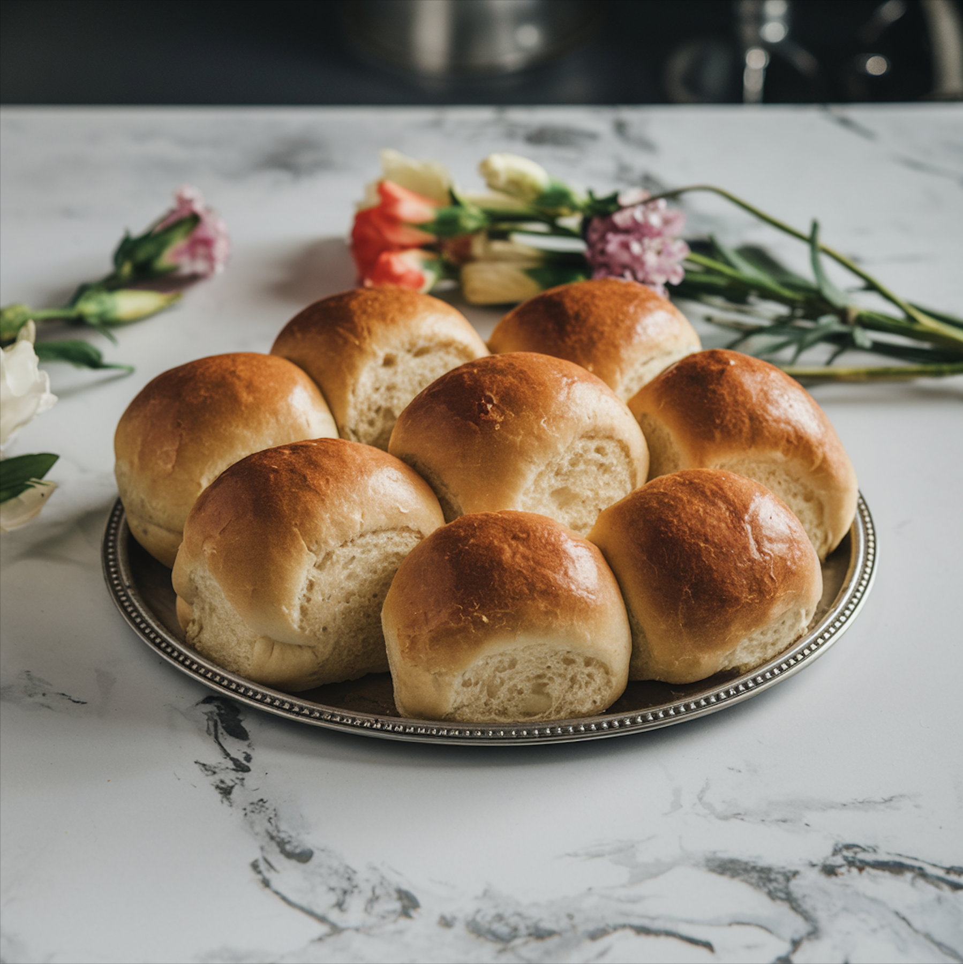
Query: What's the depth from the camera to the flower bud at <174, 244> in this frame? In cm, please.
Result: Roughly 84.6 cm.
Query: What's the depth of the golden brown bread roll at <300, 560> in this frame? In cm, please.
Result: Roughly 55.9 cm.
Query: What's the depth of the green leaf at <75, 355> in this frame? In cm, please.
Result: Roughly 76.2 cm.
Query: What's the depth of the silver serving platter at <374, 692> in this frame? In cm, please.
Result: Roughly 58.4 cm.
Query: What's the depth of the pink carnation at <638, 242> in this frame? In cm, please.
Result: Roughly 81.0 cm.
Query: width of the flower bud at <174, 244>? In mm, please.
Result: My estimate is 33 mm.
